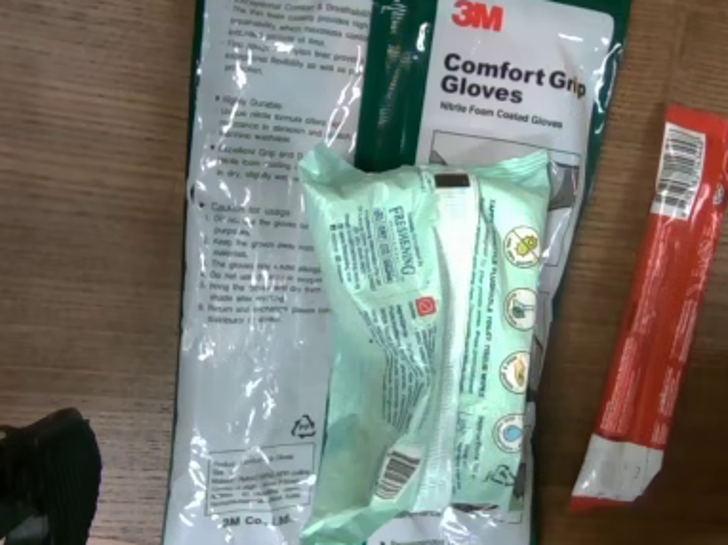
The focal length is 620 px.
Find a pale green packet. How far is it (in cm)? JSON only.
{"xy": [424, 229], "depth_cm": 18.0}
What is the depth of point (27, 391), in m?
0.211
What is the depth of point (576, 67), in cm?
20.4
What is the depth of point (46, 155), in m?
0.202
